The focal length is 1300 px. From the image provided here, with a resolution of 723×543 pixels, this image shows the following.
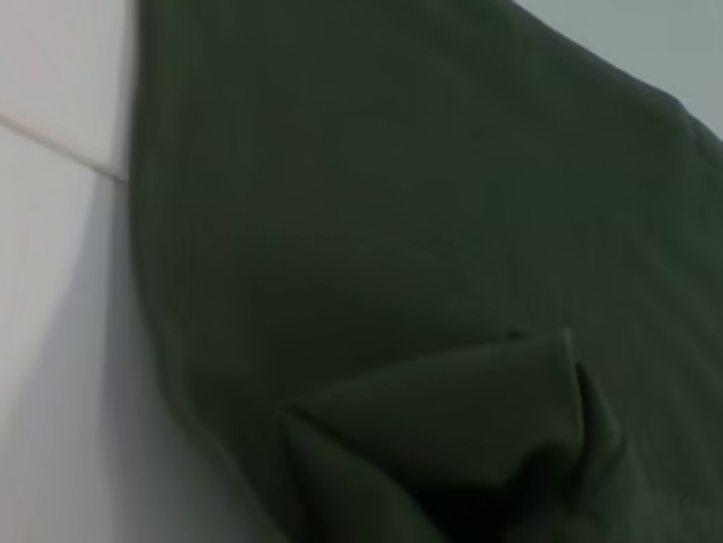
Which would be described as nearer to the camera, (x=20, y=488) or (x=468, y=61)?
(x=20, y=488)

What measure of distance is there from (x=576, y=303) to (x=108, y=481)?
0.185 meters

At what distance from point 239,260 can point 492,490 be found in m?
0.083

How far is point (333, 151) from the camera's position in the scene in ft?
1.199

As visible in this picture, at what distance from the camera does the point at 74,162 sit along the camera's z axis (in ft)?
1.002

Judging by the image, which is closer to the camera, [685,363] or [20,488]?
[20,488]

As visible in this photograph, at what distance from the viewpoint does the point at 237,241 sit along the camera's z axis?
322 millimetres

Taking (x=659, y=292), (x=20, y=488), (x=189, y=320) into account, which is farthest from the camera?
(x=659, y=292)

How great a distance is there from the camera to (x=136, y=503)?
263 mm

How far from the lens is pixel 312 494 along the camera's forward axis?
0.290 m

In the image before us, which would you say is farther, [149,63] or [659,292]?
[659,292]

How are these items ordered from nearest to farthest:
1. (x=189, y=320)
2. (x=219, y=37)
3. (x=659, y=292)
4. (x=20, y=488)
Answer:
(x=20, y=488), (x=189, y=320), (x=219, y=37), (x=659, y=292)

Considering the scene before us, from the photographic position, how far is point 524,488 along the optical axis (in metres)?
0.318

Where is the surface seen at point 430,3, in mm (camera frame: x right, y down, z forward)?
(23, -89, 441)

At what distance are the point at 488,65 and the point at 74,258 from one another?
0.198 meters

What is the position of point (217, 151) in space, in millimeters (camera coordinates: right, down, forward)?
(-36, -30, 336)

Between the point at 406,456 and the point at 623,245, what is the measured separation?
16.5 centimetres

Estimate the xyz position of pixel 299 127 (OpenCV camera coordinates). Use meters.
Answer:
(-0.017, -0.039, 0.362)

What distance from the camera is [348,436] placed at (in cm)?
30.1

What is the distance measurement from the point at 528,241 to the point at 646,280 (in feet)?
0.184

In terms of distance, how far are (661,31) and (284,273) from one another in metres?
0.304

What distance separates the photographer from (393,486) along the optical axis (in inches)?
11.77

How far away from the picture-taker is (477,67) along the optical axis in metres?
0.439
